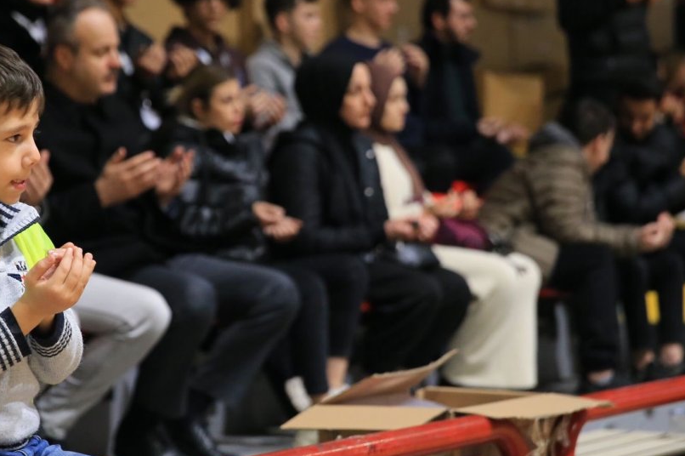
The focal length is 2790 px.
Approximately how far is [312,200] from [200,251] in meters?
0.75

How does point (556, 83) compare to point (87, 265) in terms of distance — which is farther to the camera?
point (556, 83)

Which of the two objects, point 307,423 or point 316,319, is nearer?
point 307,423

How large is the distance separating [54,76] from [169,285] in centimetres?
81

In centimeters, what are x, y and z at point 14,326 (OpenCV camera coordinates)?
(-41, 12, 343)

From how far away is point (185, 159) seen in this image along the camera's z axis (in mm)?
7565

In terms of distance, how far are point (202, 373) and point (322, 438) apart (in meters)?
2.25

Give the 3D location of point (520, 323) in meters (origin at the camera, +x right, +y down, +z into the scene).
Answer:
(0.60, 0.32, 9.47)

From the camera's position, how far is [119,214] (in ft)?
25.1

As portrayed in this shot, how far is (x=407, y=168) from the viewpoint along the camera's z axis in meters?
9.64

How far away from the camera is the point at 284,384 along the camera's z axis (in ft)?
27.4

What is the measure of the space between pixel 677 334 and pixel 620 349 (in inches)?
18.1

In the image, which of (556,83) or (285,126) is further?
(556,83)

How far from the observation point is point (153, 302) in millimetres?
6965

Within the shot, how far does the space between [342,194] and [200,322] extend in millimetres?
1667

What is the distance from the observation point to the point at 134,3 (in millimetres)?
11580

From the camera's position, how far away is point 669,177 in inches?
455

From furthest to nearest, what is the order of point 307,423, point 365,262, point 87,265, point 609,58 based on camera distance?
point 609,58, point 365,262, point 307,423, point 87,265

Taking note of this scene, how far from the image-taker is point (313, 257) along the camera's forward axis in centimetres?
862

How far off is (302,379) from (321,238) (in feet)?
1.93

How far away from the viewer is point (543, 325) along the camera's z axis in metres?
10.7

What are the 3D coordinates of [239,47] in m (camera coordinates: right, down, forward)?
(-0.46, -0.80, 12.29)

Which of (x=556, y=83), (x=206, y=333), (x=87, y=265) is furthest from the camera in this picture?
(x=556, y=83)
